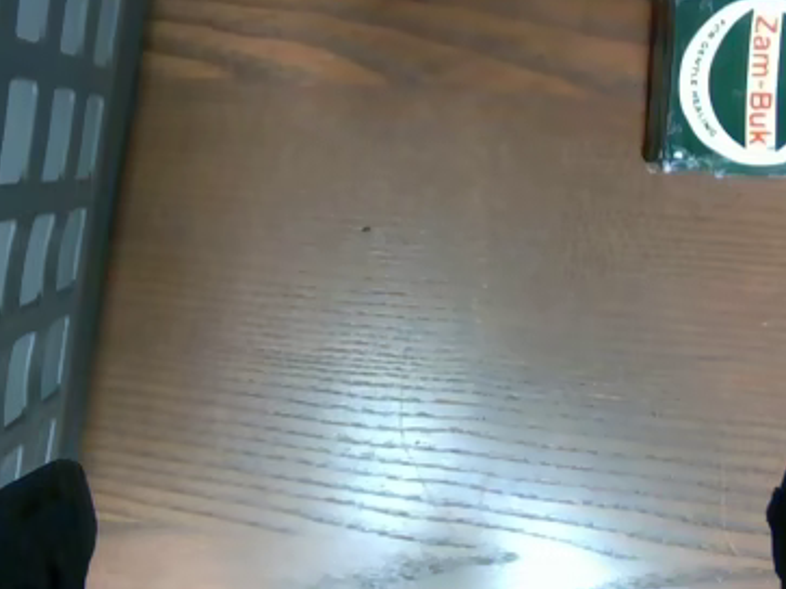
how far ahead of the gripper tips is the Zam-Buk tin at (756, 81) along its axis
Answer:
The forward offset of the Zam-Buk tin at (756, 81) from the gripper's fingertips along the gripper's axis is 16.5 cm.
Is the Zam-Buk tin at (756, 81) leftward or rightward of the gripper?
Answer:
Aligning the TCP with the Zam-Buk tin at (756, 81) requires a shift to the right.
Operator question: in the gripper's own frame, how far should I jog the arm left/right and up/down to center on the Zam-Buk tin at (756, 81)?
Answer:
The sideways and vertical offset from the gripper's axis to the Zam-Buk tin at (756, 81) is 11.1 cm right and 2.2 cm up.
